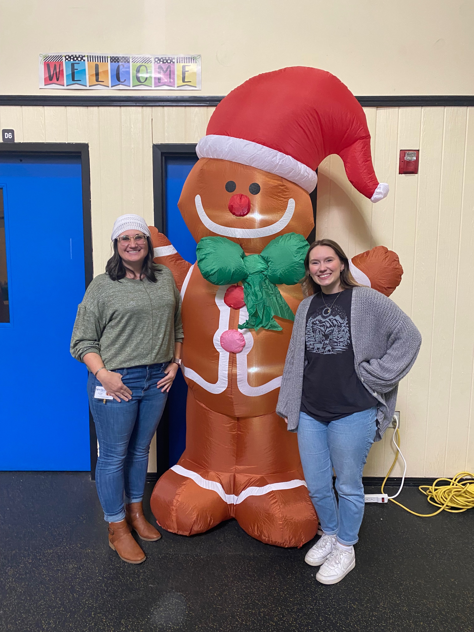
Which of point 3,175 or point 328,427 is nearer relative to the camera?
point 328,427

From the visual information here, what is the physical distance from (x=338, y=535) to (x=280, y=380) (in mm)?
666

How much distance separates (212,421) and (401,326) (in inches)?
37.0

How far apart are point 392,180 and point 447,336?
0.93 metres

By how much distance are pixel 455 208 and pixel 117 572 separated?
2.44 meters

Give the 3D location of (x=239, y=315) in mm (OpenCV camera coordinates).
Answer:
(10, 0, 1768)

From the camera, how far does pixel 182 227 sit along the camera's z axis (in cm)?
232

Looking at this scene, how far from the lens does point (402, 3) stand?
212 cm

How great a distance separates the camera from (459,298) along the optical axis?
7.40ft

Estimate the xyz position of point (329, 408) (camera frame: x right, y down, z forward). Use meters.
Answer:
(0.35, 0.35, 1.52)

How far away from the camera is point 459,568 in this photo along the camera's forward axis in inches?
67.3

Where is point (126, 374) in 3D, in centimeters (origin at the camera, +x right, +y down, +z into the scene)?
(-44, 24, 161)

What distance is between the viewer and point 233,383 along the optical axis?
5.81ft

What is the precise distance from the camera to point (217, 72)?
216 cm

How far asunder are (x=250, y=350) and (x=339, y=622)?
3.43ft

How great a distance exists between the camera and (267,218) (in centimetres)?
171

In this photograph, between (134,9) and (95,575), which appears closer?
(95,575)

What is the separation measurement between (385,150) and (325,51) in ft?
2.03

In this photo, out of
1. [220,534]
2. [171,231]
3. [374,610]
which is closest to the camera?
[374,610]

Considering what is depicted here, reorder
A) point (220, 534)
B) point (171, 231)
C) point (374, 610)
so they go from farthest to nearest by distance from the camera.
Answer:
point (171, 231)
point (220, 534)
point (374, 610)

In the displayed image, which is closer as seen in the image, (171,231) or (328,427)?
(328,427)

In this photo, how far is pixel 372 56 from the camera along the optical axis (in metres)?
2.15

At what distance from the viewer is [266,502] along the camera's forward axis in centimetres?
174
